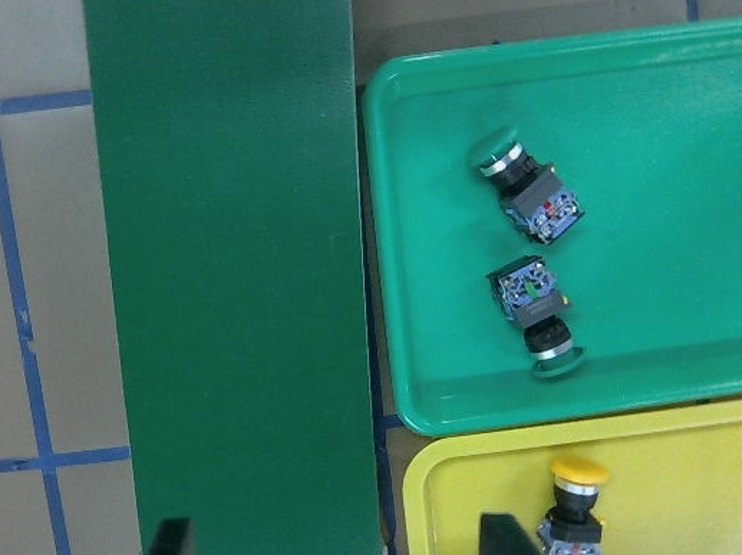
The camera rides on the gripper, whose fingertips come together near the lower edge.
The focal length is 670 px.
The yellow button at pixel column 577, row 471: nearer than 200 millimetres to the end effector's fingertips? no
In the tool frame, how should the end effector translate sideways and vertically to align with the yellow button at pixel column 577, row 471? right 189 millimetres, down 89 millimetres
